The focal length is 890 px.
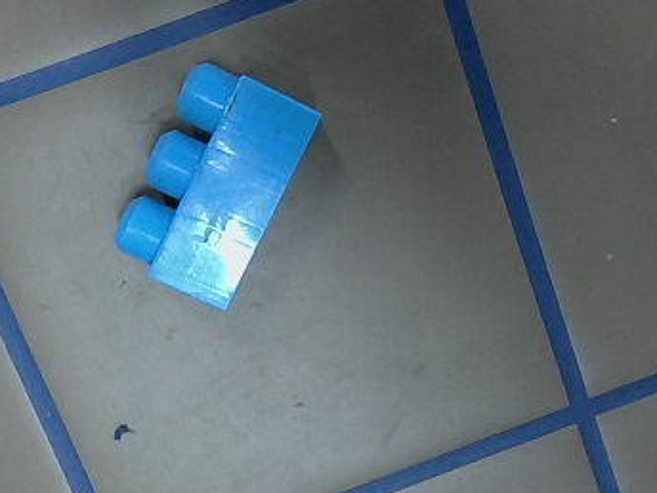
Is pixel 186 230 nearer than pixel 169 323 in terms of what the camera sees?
Yes

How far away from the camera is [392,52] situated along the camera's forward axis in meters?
0.399

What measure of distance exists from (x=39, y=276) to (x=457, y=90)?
209 millimetres

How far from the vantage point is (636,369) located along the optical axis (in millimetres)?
439

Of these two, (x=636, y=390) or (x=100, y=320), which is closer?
(x=100, y=320)

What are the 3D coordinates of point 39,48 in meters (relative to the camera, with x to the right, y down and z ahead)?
(-0.126, -0.086, 0.384)

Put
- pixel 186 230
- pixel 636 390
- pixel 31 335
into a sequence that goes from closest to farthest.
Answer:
pixel 186 230
pixel 31 335
pixel 636 390

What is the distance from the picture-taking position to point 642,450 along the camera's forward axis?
0.448m

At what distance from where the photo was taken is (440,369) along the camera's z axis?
429 mm

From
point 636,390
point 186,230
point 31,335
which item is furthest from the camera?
point 636,390

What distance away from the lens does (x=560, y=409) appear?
439 millimetres

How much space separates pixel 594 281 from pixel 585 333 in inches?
1.02

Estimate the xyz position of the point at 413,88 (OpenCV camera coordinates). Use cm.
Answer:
(3.9, -7.2, 40.3)

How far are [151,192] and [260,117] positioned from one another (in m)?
0.067

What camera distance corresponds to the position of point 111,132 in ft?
1.291

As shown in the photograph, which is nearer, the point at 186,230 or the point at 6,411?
the point at 186,230

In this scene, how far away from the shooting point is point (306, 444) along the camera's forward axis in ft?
1.410

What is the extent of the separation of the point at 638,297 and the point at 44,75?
29.6 cm

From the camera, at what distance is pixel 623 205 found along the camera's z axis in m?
0.423

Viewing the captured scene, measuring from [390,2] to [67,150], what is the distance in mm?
158

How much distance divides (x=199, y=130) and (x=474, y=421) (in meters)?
0.193

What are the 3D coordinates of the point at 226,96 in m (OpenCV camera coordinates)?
(-0.043, -0.063, 0.368)

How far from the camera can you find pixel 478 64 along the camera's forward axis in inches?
15.90
